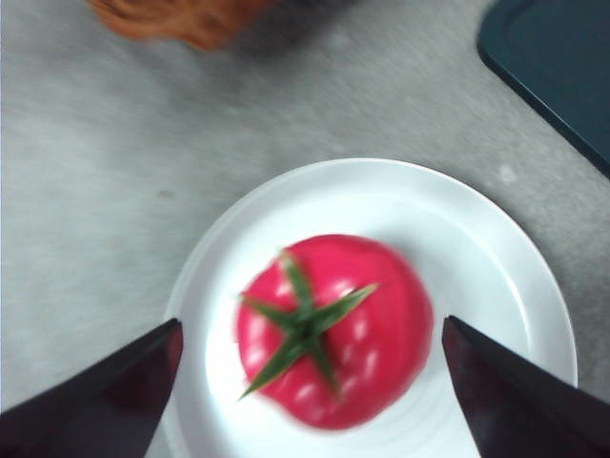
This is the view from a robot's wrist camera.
Must the jaws be moved left so they line up with the plate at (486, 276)?
Options: Yes | No
No
What translation of the gripper, in its own frame, lands the fingertips on the tomato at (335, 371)?
Options: right 0.7 cm, down 2.9 cm and forward 1.8 cm | right 0.7 cm, up 2.9 cm and forward 1.8 cm
right 0.7 cm, down 2.9 cm and forward 1.8 cm
From fingertips to the green calyx, what's the distance?
Options: 5.8 cm | 21.7 cm | 11.2 cm | 3.0 cm
3.0 cm
gripper pushed 4 cm where it points... still short of the plate?
Options: Yes | No
Yes
